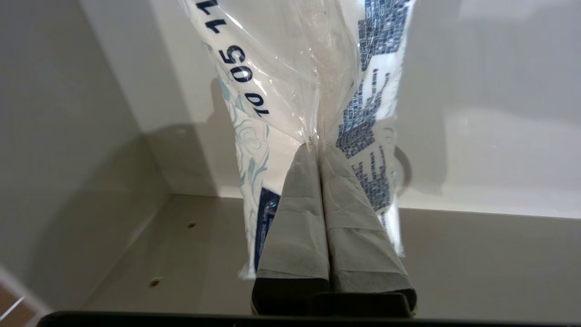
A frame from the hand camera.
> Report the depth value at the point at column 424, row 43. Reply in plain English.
Along the camera's viewing axis, the point at column 424, row 43 is 0.204 meters out.
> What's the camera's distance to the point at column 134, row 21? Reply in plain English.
The camera's distance to the point at column 134, row 21 comes out to 0.238 meters.
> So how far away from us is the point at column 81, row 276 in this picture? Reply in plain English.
The point at column 81, row 276 sits 0.228 meters from the camera.
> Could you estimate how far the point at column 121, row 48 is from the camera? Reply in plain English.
Looking through the camera, the point at column 121, row 48 is about 0.250 meters away.
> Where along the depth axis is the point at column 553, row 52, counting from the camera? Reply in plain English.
The camera is separated from the point at column 553, row 52 by 0.192 meters.
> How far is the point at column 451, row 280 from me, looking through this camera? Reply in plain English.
The camera sees the point at column 451, row 280 at a depth of 0.216 meters.
